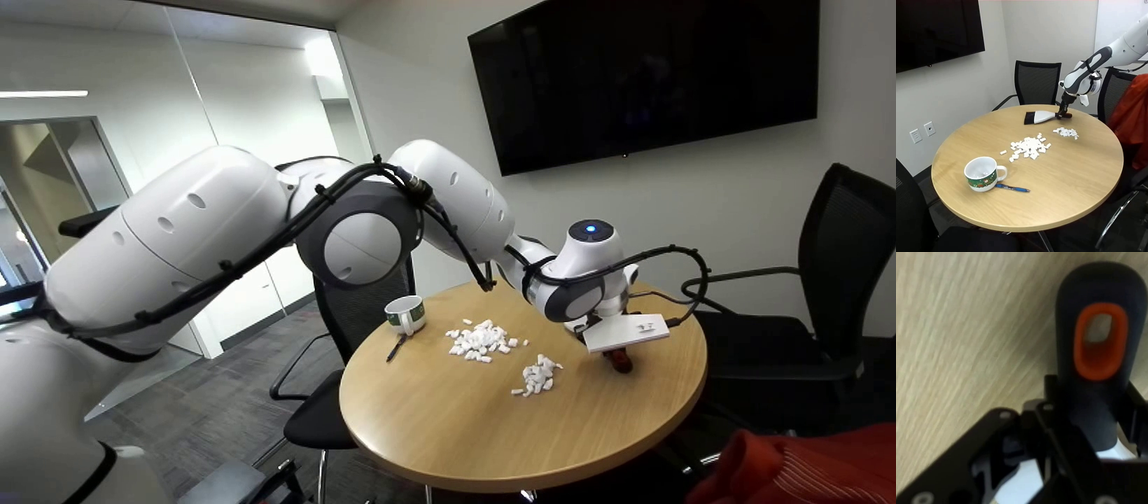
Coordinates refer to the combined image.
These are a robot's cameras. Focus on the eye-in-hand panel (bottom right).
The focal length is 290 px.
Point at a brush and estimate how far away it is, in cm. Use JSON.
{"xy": [1100, 363], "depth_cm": 12.9}
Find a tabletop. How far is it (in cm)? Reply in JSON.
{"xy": [907, 345], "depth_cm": 17.4}
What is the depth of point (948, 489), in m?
0.082
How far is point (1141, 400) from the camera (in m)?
0.135
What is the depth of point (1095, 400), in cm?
13.8
